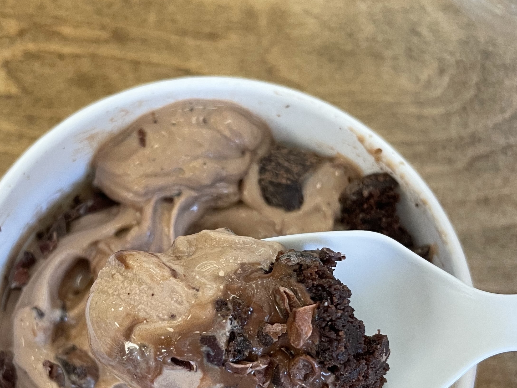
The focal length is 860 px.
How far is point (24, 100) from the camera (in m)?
0.184
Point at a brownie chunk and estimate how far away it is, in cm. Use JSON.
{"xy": [342, 329], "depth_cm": 13.5}
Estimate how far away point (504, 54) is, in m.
0.187
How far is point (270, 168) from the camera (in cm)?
16.1
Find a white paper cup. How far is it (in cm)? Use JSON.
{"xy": [60, 181], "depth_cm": 16.2}
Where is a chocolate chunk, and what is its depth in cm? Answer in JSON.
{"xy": [374, 207], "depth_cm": 15.6}
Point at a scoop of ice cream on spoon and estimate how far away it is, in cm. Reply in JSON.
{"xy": [236, 331], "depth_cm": 13.4}
